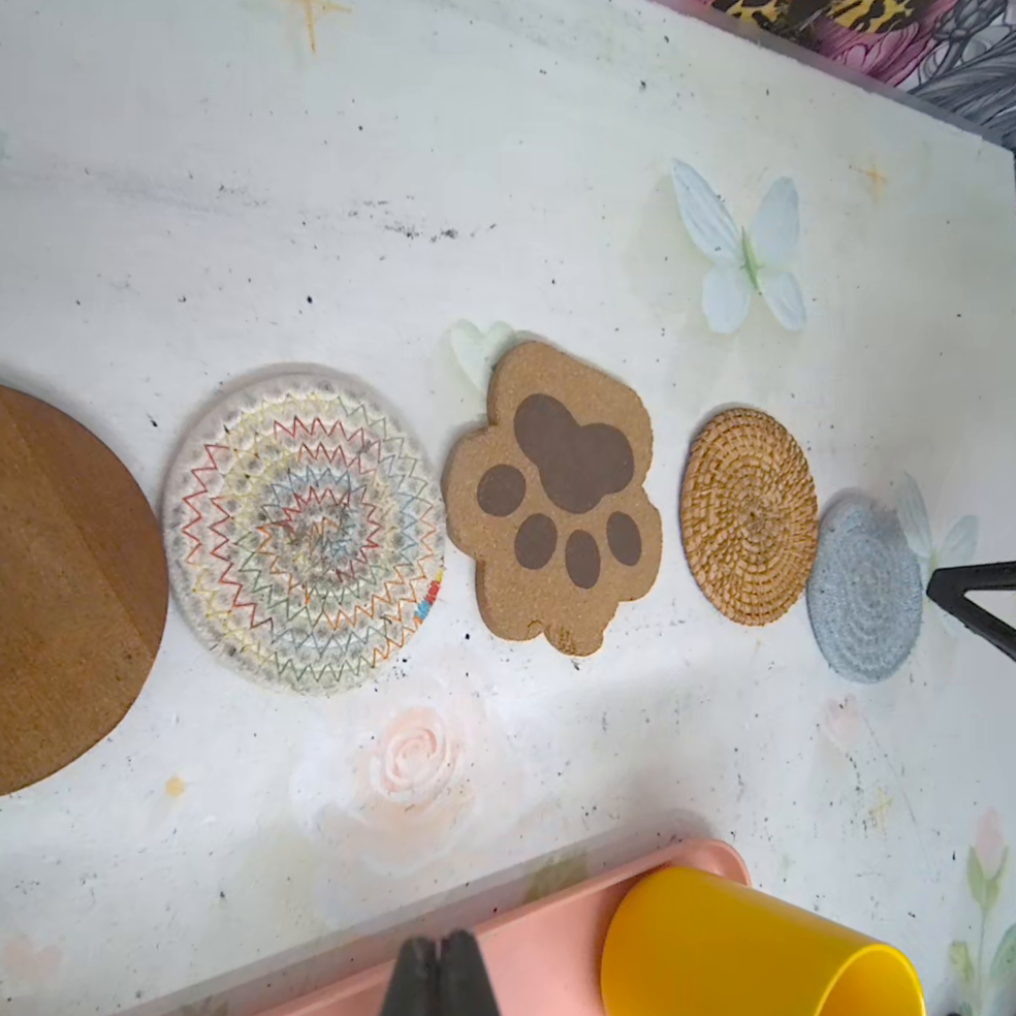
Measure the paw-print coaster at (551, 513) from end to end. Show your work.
Physical span ~ 12.6 cm
Edges: (495, 633), (620, 382)
Span in the image = sqrt((620 - 495)**2 + (633 - 382)**2) = 280 px
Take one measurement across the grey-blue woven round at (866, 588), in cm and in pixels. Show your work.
Physical span ~ 10.5 cm
Edges: (848, 678), (884, 506)
Span in the image = sqrt((884 - 848)**2 + (678 - 506)**2) = 176 px
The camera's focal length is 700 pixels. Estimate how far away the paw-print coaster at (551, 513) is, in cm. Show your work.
Depth = focal length * physical span / span in the image = 700 * 12.6 / 280 = 31.5 cm
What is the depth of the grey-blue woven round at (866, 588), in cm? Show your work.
Depth = focal length * physical span / span in the image = 700 * 10.5 / 176 = 41.8 cm
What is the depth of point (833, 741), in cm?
40.6
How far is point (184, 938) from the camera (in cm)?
22.8
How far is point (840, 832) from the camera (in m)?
0.407
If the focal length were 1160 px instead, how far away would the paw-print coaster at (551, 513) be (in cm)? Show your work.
Depth = focal length * physical span / span in the image = 1160 * 12.6 / 280 = 52.2 cm
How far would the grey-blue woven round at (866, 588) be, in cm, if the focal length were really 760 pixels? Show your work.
Depth = focal length * physical span / span in the image = 760 * 10.5 / 176 = 45.3 cm
